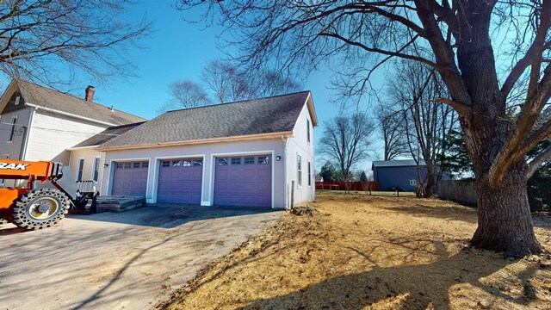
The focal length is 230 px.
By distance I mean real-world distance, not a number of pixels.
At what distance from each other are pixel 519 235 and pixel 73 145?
2110 centimetres

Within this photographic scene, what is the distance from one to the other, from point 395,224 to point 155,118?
14349mm

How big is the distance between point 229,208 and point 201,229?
9.34ft

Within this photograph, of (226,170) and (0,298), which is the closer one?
(0,298)

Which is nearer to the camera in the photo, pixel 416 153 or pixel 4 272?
pixel 4 272

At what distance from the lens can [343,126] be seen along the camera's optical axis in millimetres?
37344

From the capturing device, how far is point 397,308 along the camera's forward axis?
229 cm

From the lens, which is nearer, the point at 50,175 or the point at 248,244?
the point at 248,244

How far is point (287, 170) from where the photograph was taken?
8688 millimetres

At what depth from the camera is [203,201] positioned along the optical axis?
9.55m

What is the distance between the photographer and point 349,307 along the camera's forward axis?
2.33 metres

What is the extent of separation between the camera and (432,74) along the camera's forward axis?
609cm

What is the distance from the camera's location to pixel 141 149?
11.3 m

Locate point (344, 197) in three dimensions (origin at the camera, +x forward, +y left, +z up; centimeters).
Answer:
(1628, -498, -306)

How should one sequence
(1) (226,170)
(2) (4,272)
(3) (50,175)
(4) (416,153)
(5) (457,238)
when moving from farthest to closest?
(4) (416,153)
(1) (226,170)
(3) (50,175)
(5) (457,238)
(2) (4,272)

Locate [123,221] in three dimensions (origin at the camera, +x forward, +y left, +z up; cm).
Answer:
(716, 480, -211)

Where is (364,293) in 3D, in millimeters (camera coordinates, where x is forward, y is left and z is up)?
(2588, -1017, -1577)

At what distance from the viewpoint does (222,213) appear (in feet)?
26.0

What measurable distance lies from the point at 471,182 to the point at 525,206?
968 cm

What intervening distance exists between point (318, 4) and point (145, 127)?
12.6 metres

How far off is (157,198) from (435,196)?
19.8 metres

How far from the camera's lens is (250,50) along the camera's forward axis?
15.4 ft

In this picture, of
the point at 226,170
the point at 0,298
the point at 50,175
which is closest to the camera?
the point at 0,298
